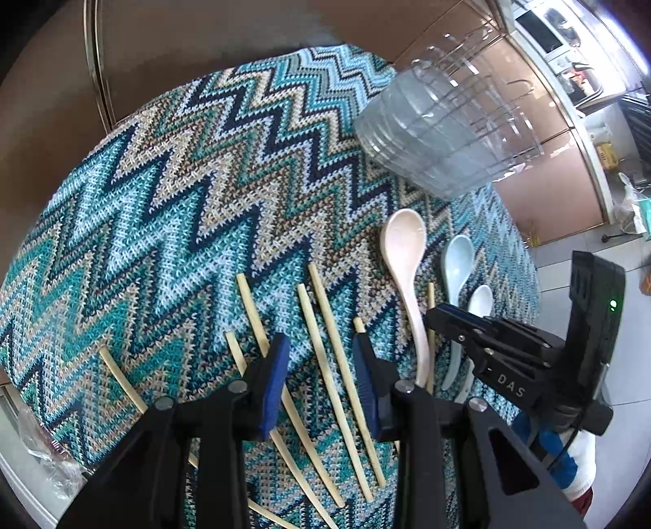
Which has the larger distance to the camera, the point at (204, 259) or the point at (416, 419)? The point at (204, 259).
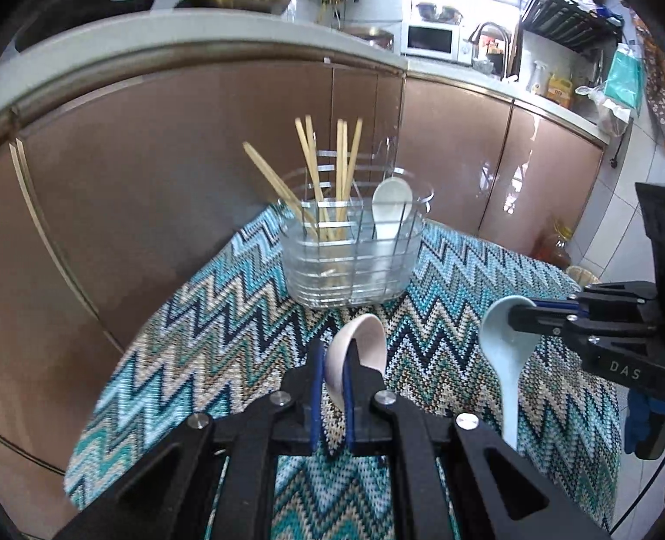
Which has the larger distance to the camera, the point at (129, 154) or the point at (234, 227)? The point at (234, 227).
